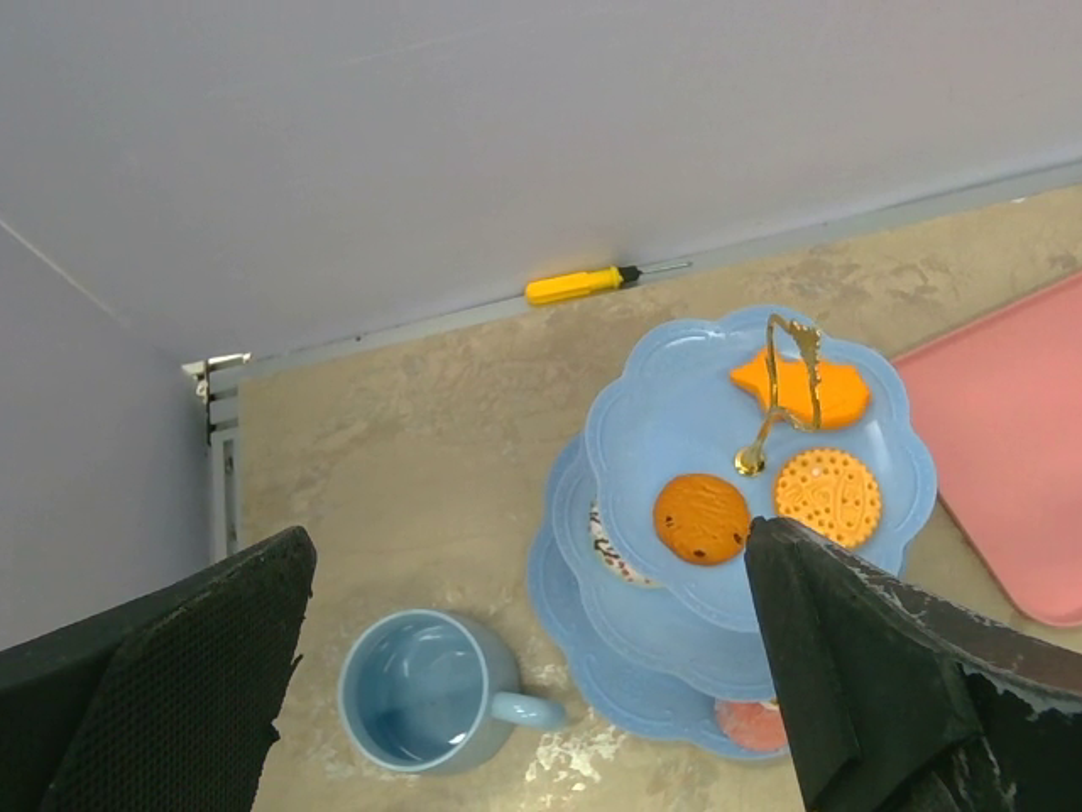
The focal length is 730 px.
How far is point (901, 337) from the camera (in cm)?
58.2
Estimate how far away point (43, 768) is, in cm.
7.3
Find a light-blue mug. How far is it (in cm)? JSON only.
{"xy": [435, 706], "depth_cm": 48.4}
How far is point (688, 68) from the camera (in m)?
0.48
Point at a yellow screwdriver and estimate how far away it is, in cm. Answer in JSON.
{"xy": [570, 286], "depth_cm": 62.9}
